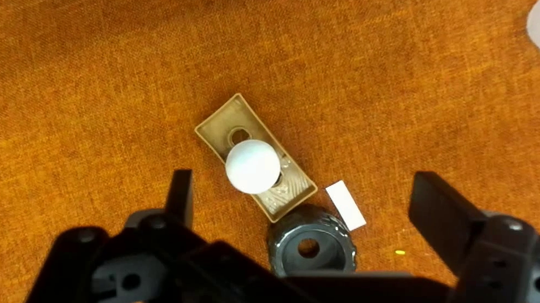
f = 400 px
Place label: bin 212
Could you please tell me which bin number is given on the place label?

The label gives bin 212.

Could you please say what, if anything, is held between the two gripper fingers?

Nothing appears to be held.

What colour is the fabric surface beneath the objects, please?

The fabric surface is a brownish orange.

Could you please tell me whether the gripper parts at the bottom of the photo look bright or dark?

They look very dark, with little detail visible in places.

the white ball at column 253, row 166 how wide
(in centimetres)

3.6 centimetres

